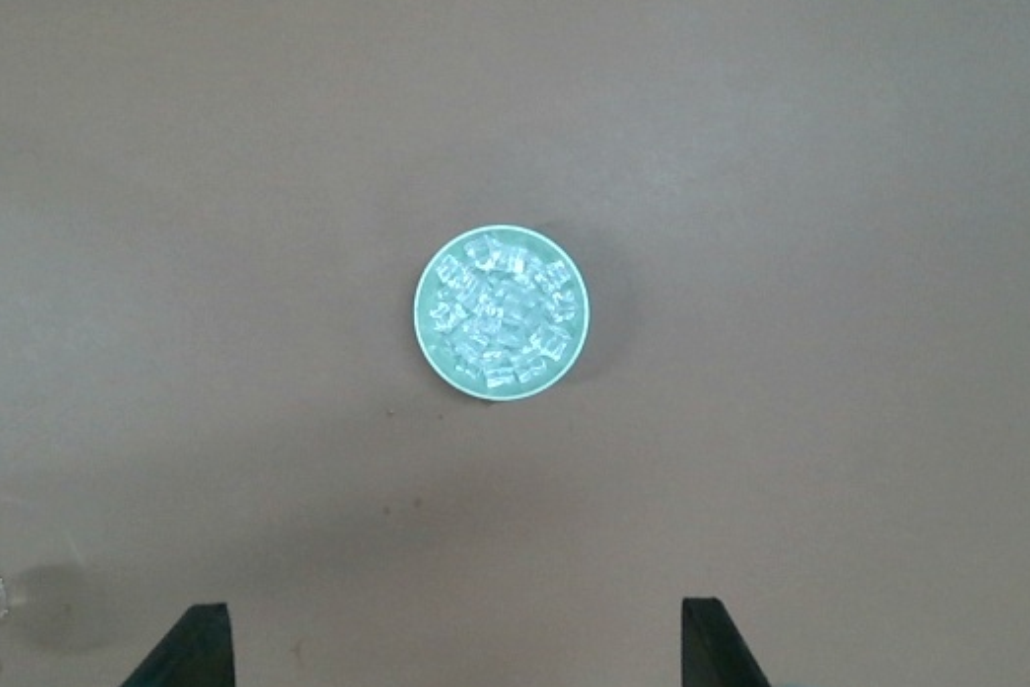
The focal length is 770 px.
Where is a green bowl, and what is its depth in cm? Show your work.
Position in the image: (439, 354)
Endpoints: (415, 312), (588, 312)
Apparent size = 588 - 415 = 173 px
Physical size ≈ 13.5 cm
Distance = focal length * physical size / apparent size = 770 * 13.5 / 173 = 60.1 cm
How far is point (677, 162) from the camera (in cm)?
62.0
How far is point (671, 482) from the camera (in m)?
0.642
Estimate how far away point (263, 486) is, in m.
0.660
